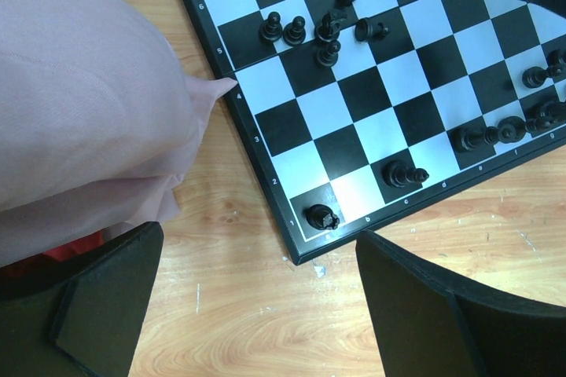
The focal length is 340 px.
> Robot, how far forward along the gripper's axis is the board located at (332, 121) from your fingertips? In inches, please. Round it. Tell me briefly.
Estimated 4 in.
> does the gripper's pointing line pass within 0.6 in of the black pawn located at (293, 31)
Return a boolean.
false
> remaining fingertip advance to the black pawn located at (293, 31)? In inches, please. Round it. Tell me briefly.
I'd say 6 in.
> what sideways move puts the gripper in line with the board located at (332, 121)? In inches, please. Round it. Tell me briefly.
2 in right.
